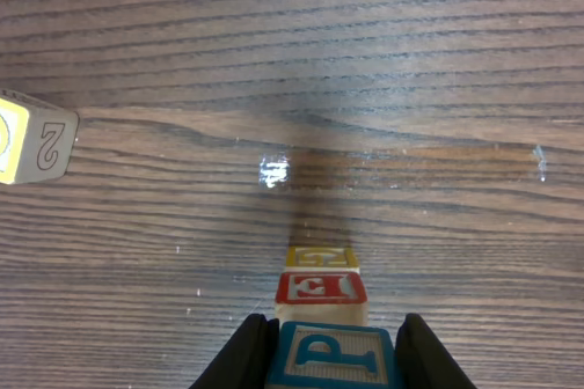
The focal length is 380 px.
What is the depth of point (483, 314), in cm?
18.5
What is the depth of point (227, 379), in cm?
6.2
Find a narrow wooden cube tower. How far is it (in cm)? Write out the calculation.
Position in the image: (321, 296)
Edges: (276, 298), (366, 298)
Apparent span = 366 - 276 = 90 px
Physical span: about 2.9 cm
Depth = focal length * physical span / apparent span = 380 * 2.9 / 90 = 12.2 cm
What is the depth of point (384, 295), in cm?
18.2
